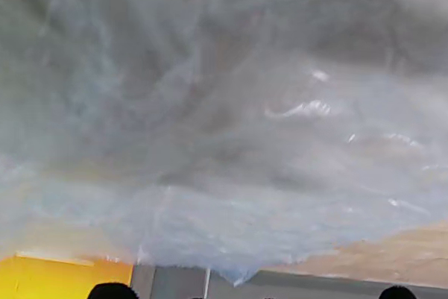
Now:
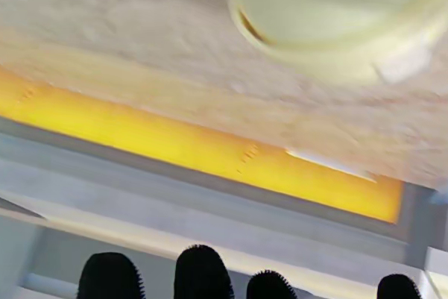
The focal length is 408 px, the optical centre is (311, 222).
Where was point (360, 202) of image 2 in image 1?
[66, 298]
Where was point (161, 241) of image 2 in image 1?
out of view
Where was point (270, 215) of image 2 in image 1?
out of view
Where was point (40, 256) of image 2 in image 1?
out of view
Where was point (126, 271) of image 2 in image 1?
on the gripper
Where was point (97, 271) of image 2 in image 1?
on the gripper
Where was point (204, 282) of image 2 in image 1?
on the gripper
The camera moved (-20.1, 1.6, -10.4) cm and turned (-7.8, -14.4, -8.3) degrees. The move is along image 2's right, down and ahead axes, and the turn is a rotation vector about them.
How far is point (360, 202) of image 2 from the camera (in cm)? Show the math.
In image 1: (66, 298)
Lens distortion: small
Without the rotation = (66, 298) rotated by (7.8, 14.4, 8.3) degrees = (188, 212)
Disparity in x = 188 - 360 = -172 px
Pixels from centre = 188 - 311 = -123 px
Depth = (focal length · move right - pixels from centre · move ahead) / disparity = (408 · (-20.1) - (-123) · (-10.4)) / (-172) = (-8200.8 - 1279.2) / (-172) = -9480 / (-172) = 55.1 cm
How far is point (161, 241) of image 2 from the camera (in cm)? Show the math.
In image 1: out of view, so can't triangulate
Estimated depth ≈ 50.2 cm
